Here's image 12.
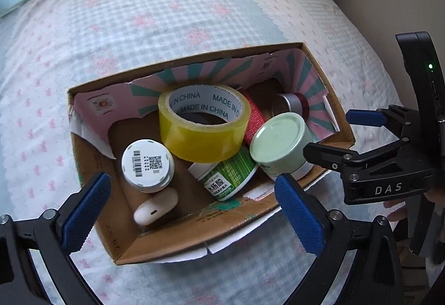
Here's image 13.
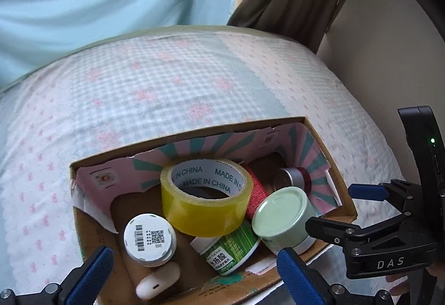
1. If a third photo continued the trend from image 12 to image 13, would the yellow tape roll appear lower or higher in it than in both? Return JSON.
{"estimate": "lower"}
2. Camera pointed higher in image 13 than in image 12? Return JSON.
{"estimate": "yes"}
